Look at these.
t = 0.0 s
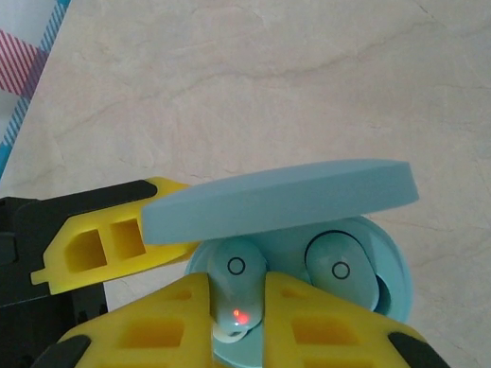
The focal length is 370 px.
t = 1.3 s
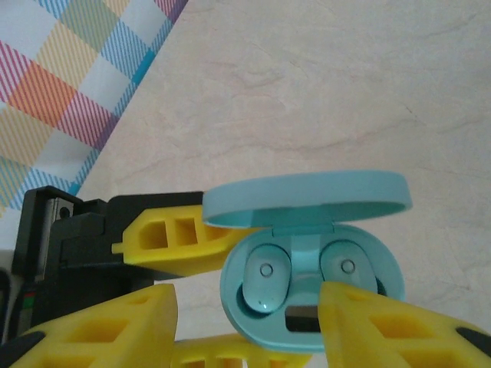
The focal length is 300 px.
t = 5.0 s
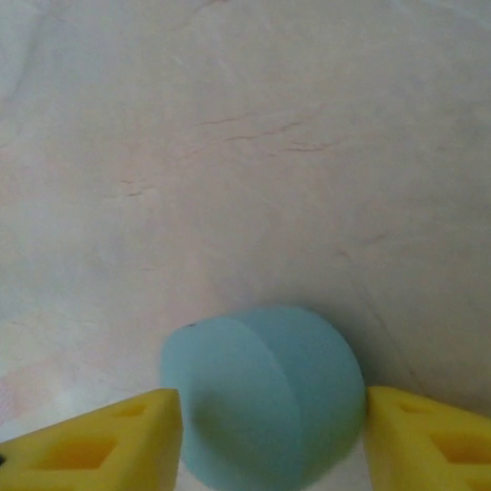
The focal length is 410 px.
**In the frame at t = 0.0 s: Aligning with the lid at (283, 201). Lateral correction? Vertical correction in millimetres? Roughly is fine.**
Right 8mm, up 37mm.

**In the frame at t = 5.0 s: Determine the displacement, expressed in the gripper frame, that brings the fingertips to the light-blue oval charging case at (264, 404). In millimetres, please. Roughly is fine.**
Left 1mm, up 11mm, back 9mm.

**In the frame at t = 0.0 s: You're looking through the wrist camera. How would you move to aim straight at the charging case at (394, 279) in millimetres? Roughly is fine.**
Right 38mm, up 5mm.

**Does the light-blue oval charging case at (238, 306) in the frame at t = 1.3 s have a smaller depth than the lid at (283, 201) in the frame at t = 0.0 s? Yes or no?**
No.

